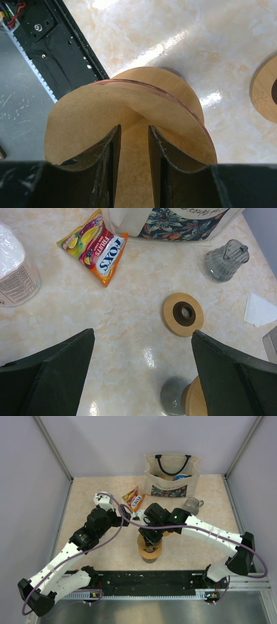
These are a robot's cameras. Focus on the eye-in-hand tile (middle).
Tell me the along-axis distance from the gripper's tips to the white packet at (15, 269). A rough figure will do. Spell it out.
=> one hundred thirty-three millimetres
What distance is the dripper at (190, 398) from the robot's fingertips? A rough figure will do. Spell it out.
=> one hundred sixty millimetres
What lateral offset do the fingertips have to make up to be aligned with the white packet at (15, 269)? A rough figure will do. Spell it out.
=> one hundred ninety-five millimetres to the left
